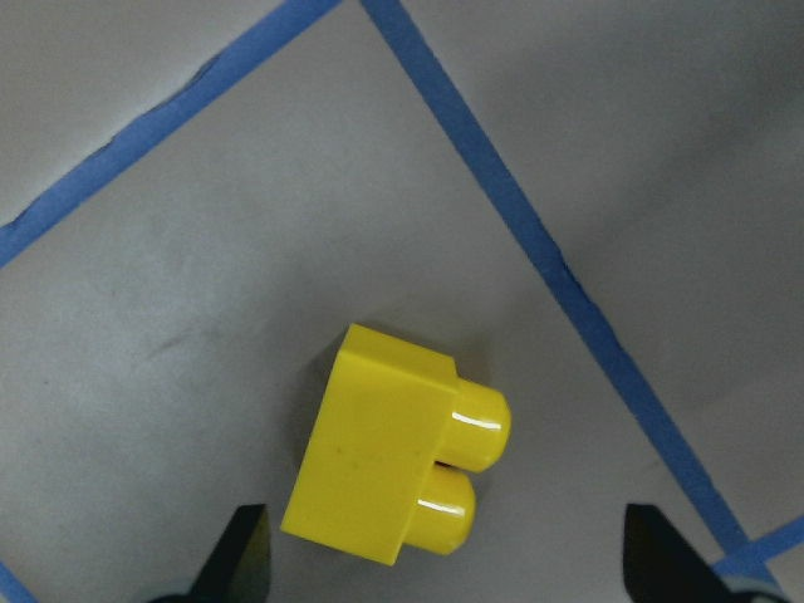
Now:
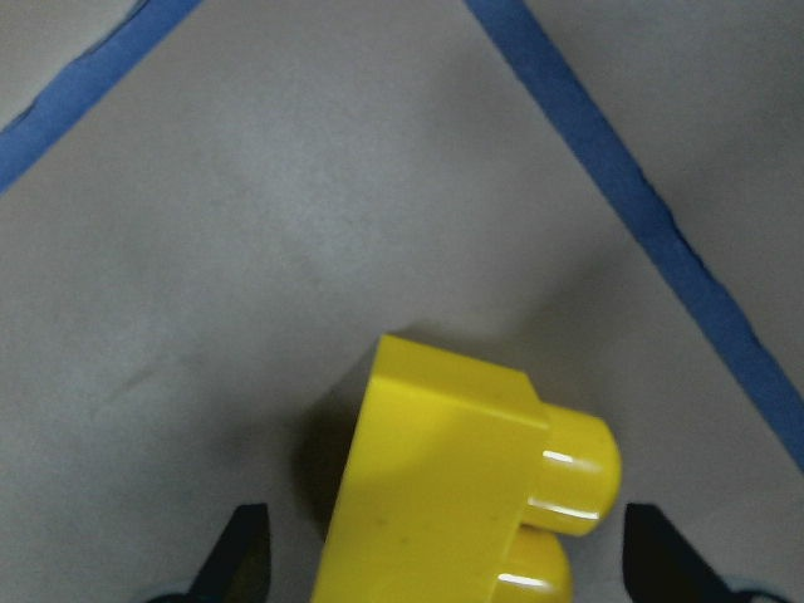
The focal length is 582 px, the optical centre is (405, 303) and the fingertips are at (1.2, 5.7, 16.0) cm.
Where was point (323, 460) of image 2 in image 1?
[304, 409]
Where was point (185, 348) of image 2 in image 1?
[207, 324]
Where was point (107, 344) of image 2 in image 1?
[149, 317]
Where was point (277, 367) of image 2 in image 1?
[273, 341]
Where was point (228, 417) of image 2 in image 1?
[234, 375]
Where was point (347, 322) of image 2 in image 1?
[327, 312]
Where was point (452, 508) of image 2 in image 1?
[389, 444]
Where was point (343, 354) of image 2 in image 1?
[323, 335]
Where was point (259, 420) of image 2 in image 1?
[257, 378]
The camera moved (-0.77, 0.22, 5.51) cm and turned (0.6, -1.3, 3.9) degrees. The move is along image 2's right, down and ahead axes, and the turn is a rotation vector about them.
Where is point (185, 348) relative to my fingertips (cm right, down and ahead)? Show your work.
Same point in image 1: (207, 324)
Lens distortion: small
Without the rotation = (207, 324) rotated by (-0.6, 1.3, -3.9) degrees = (224, 343)
Disparity in x = 224 - 185 = 39 px
Pixels from centre = 224 - 405 = -181 px
Depth = (focal length * move right - pixels from centre * move ahead) / disparity = (582 * (-0.77) - (-181) * 5.51) / 39 = (-448.14 - (-997.31)) / 39 = 549.17 / 39 = 14.1 cm
Right of the camera = (x - centre x) * depth / focal length = (185 - 405) * 14.1 / 582 = -5.3 cm
Down from the camera = (y - centre y) * depth / focal length = (348 - 303) * 14.1 / 582 = 1.1 cm
Offset = (right, down, depth) - fingertips = (-5.3, 1.1, 14.1) - (1.2, 5.7, 16.0) = (-6.5, -4.6, -1.9) cm
Between the fingers? no
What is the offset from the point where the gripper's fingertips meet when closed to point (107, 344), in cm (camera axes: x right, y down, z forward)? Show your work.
Same point in image 1: (149, 317)
Lens distortion: small
Without the rotation = (149, 317) rotated by (-0.6, 1.3, -3.9) degrees = (166, 340)
Disparity in x = 166 - 107 = 59 px
Pixels from centre = 166 - 405 = -239 px
Depth = (focal length * move right - pixels from centre * move ahead) / disparity = (582 * (-0.77) - (-239) * 5.51) / 59 = (-448.14 - (-1316.89)) / 59 = 868.75 / 59 = 14.7 cm
Right of the camera = (x - centre x) * depth / focal length = (107 - 405) * 14.7 / 582 = -7.5 cm
Down from the camera = (y - centre y) * depth / focal length = (344 - 303) * 14.7 / 582 = 1.0 cm
Offset = (right, down, depth) - fingertips = (-7.5, 1.0, 14.7) - (1.2, 5.7, 16.0) = (-8.7, -4.7, -1.3) cm
Between the fingers? no
